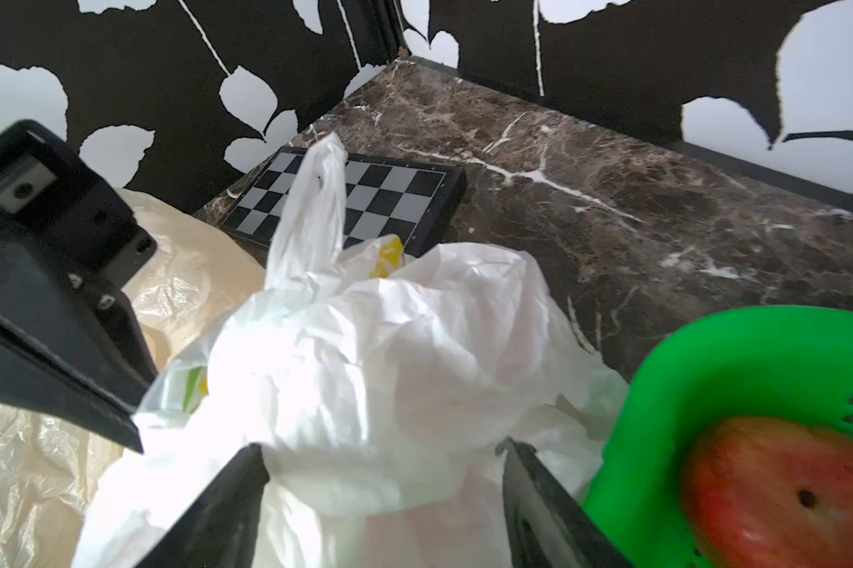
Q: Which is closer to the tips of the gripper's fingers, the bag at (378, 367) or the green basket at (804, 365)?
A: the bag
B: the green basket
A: A
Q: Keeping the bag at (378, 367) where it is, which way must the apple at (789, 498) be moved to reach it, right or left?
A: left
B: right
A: A
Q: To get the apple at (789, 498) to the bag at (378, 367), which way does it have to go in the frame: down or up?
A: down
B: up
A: B
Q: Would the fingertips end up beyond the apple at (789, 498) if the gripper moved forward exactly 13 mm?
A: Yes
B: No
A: B
